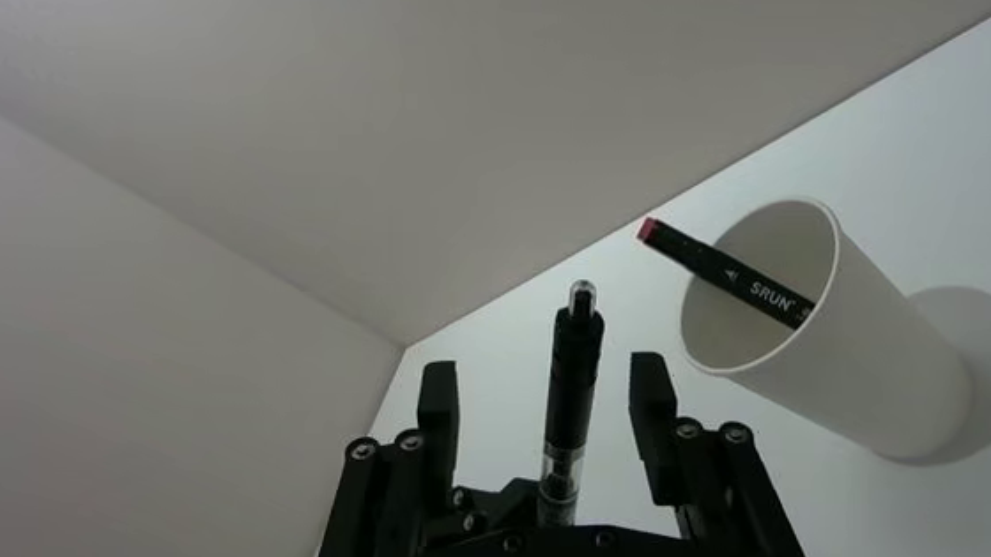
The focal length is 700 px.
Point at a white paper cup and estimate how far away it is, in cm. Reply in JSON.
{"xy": [868, 368], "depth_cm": 27.8}
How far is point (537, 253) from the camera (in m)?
0.778
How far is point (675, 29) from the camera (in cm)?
51.8
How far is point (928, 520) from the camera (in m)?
0.307
